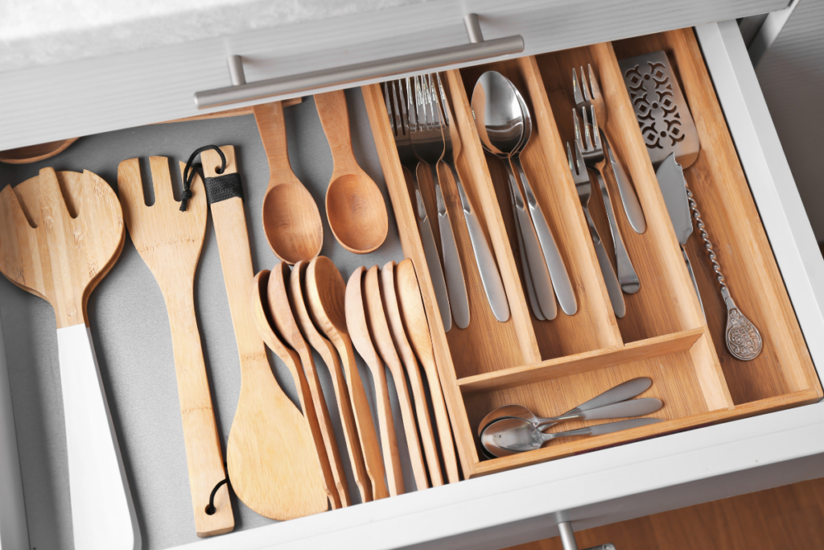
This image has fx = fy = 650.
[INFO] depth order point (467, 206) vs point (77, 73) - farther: point (467, 206)
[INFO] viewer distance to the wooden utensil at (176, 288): 49 centimeters
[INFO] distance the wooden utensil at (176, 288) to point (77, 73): 17 centimeters
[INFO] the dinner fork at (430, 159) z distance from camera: 52 centimeters
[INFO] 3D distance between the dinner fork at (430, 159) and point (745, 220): 24 centimeters
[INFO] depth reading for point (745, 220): 47 centimeters
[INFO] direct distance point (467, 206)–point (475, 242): 3 centimeters
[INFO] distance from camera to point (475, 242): 50 centimeters
